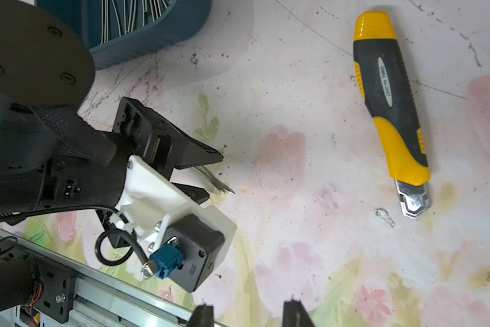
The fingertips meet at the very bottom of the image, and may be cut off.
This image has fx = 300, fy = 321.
the whole yellow-and-black utility knife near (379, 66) offset from the fingertips along pointing direction: 17.7 centimeters
in-hand camera vertical offset from the gripper axis to the whole yellow-and-black utility knife: Up 3.8 centimeters
lateral move to align with the whole yellow-and-black utility knife: Right 10.5 centimeters
